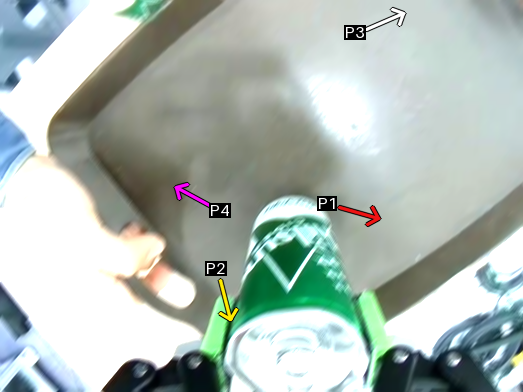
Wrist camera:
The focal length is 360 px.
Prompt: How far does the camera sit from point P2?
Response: 0.127 m.

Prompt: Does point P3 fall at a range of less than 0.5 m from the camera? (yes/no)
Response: Yes.

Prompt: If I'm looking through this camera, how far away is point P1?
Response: 0.273 m.

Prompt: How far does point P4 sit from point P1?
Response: 0.160 m.

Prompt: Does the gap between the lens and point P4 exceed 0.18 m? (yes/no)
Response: Yes.

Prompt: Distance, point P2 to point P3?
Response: 0.236 m.

